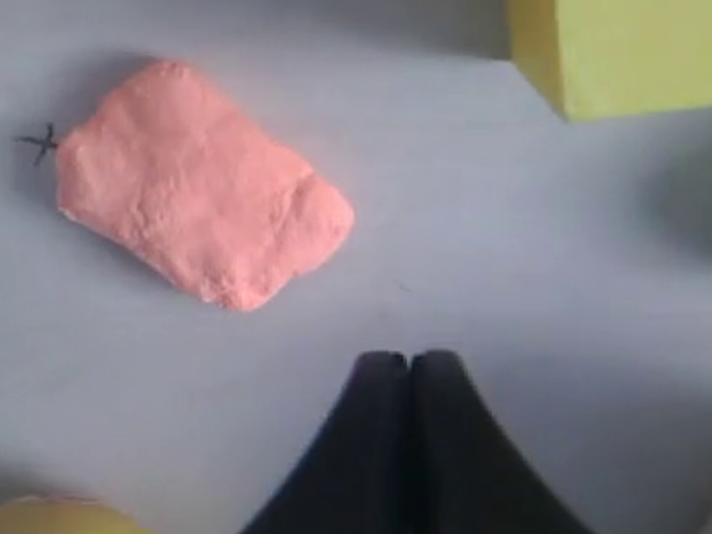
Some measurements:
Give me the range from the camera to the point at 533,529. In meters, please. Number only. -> 0.080
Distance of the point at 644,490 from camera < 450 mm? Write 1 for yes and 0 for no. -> 1
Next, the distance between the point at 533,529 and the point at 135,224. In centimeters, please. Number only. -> 12.8
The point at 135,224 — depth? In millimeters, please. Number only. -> 189
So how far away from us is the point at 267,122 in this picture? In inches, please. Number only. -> 7.7
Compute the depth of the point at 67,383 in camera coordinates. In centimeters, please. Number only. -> 21.8
